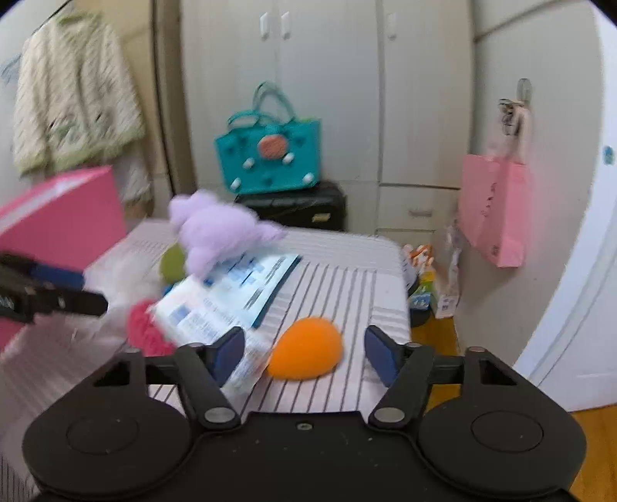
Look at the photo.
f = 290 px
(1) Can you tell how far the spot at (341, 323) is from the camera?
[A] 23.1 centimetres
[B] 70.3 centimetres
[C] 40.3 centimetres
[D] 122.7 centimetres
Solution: A
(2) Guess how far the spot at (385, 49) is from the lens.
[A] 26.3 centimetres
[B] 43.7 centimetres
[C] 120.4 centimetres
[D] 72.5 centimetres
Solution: D
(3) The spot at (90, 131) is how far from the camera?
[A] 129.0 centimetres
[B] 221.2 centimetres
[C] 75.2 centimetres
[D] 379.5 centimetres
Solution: C
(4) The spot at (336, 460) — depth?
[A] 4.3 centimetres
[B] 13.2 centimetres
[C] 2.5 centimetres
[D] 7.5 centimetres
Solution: A
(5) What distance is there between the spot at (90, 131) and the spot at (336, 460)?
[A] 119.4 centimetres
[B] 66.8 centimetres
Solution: A
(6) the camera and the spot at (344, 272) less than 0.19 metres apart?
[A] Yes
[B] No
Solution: B
